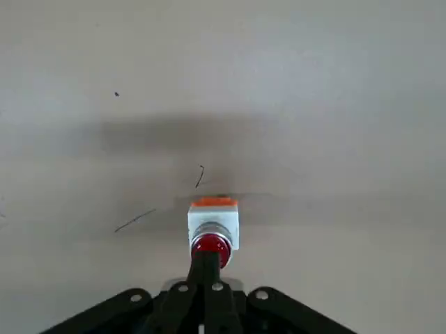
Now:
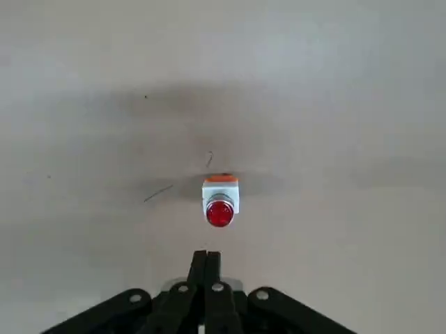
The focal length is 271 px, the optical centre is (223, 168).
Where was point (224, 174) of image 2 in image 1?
[219, 196]
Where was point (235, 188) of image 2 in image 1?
[234, 213]
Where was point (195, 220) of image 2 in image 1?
[182, 257]
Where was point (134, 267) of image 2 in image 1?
hidden
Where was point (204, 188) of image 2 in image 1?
[190, 214]
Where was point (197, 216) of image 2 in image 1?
[181, 251]
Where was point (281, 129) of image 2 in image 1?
[292, 138]
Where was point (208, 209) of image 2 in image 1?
[193, 244]
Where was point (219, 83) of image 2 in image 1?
[212, 79]
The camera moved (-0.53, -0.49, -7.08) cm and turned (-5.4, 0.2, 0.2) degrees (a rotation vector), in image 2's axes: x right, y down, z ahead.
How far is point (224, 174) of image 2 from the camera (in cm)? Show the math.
In image 1: (219, 196)
Lens distortion: small
Corrected for the turn = (219, 196) rotated by (5.4, -0.2, -0.2) degrees = (218, 170)
Shift in x = 218 − 224 = -6 px, too small to triangulate
Depth by eye ≈ 32.0 cm
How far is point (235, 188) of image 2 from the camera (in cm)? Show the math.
In image 1: (234, 213)
Lens distortion: small
Corrected for the turn = (234, 213) rotated by (5.4, -0.2, -0.2) degrees = (233, 187)
Shift in x = 233 − 235 = -2 px, too small to triangulate
Depth by eye ≈ 27.3 cm
